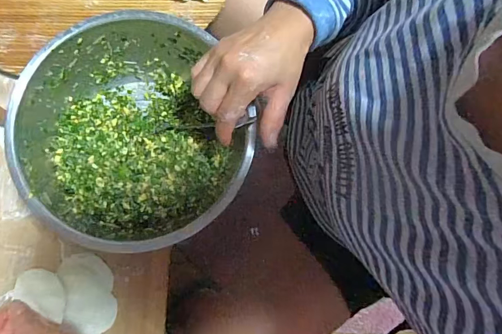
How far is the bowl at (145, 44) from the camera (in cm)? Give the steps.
Opposite edges: (3, 131), (256, 133)
Actual span ≈ 28.4 cm
Span in pixels = √((256 - 3)² + (133 - 131)²) = 253 px
Focal length ≈ 370 px
Distance from the camera = focal length · actual span / span in pixels = 370 · 28.4 / 253 = 41.5 cm
